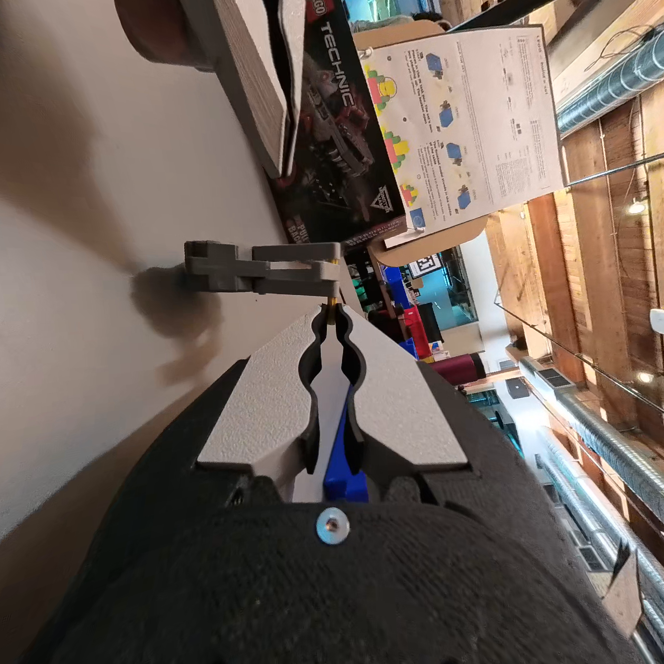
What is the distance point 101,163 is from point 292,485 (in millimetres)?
214

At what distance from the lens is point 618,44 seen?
217.4 centimetres

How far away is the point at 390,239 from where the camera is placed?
0.446m

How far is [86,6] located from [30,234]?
156mm

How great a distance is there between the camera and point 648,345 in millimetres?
3547

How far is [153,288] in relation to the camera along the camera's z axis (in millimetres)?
141

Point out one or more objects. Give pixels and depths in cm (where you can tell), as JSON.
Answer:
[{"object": "board", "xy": [467, 126], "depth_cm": 46.9}, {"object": "thin yellow axle", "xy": [332, 305]}]

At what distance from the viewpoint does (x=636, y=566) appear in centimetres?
76.0

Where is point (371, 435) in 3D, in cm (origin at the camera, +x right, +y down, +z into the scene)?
(1.0, 2.6, 7.0)

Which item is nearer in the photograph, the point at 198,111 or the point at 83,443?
the point at 83,443

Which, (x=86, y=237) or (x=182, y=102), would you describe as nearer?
(x=86, y=237)

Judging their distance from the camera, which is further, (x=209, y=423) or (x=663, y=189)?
(x=663, y=189)

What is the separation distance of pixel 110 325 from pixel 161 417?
0.148 ft

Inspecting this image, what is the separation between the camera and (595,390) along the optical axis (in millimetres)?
4865

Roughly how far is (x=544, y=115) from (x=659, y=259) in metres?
3.376

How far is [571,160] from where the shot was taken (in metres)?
3.491

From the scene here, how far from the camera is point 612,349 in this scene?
3.959 metres

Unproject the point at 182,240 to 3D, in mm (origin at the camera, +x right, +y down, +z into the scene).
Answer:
(-92, -56, 170)
